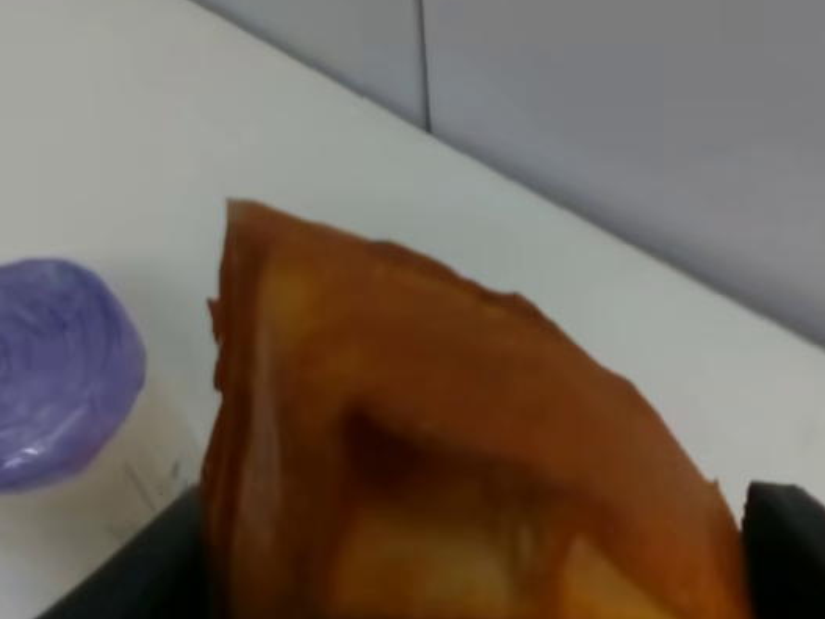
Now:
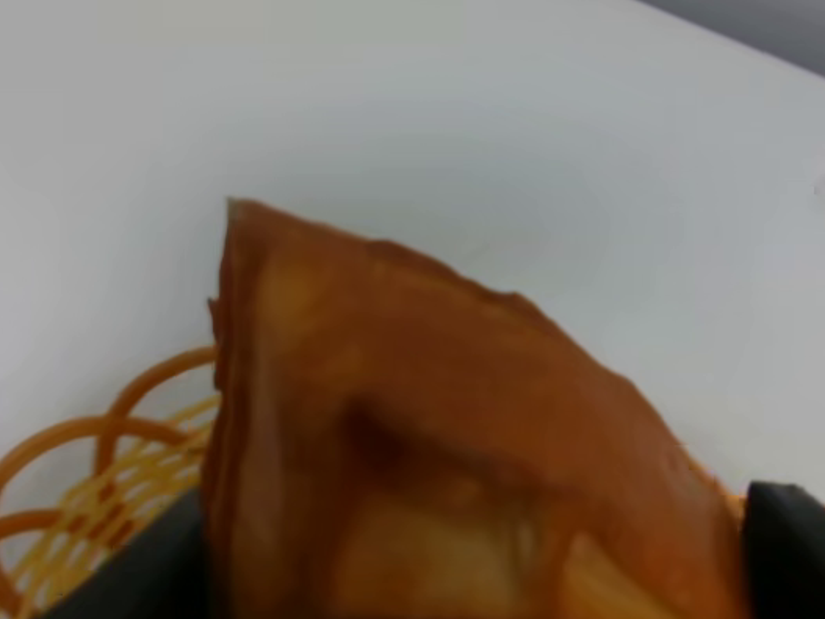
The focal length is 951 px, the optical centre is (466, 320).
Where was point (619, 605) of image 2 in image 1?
moved
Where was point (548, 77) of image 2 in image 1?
[632, 334]
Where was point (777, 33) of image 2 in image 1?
[799, 314]
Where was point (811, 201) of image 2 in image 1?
[813, 451]
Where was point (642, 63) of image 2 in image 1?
[700, 331]
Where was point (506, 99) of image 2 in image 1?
[601, 347]
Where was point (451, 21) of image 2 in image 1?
[565, 284]
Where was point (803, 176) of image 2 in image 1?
[809, 431]
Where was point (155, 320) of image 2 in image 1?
hidden
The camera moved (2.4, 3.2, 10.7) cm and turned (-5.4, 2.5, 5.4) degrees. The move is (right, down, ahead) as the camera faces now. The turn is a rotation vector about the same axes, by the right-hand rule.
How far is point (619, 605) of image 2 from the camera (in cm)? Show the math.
Match in image 1: it moved, so can't triangulate
Depth ≈ 8.9 cm
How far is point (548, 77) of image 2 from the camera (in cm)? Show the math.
Match in image 1: (632, 334)
Lens distortion: small
With the camera's turn undone = (632, 334) rotated by (5.4, -2.5, -5.4) degrees = (586, 231)
Shift in y = 231 - 77 = 154 px
Pixels from centre = 231 - 320 = -89 px
Depth = (focal length × move down - pixels from centre × move ahead) / shift = (951 × 3.2 - (-89) × 10.7) / 154 = (3043.2 - (-952.3)) / 154 = 3995.5 / 154 = 25.9 cm
